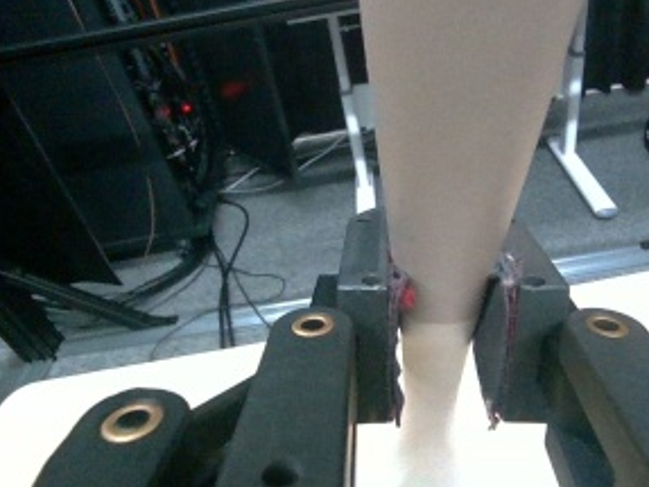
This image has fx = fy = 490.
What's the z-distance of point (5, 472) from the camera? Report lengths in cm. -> about 46 cm
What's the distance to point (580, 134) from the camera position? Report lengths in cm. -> about 178 cm
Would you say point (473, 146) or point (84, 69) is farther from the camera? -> point (84, 69)
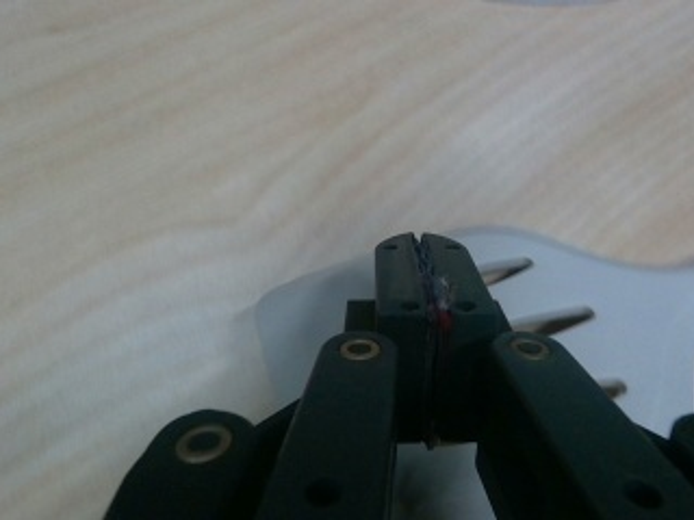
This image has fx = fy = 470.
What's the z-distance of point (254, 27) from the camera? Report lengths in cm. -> about 18 cm
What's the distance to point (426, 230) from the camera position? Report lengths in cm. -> about 14 cm
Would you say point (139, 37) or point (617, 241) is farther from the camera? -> point (139, 37)
